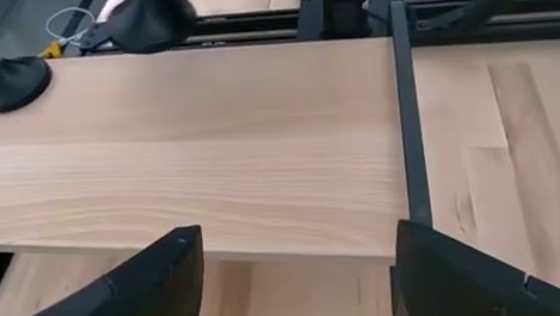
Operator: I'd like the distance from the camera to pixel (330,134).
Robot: Maybe 32 cm.
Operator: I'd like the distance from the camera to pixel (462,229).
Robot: Maybe 42 cm.
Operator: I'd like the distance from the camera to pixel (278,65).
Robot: Maybe 37 cm.
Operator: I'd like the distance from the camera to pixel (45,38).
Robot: Maybe 226 cm.
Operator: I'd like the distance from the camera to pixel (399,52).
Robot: Maybe 32 cm.
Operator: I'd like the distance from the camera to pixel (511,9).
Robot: Maybe 57 cm.
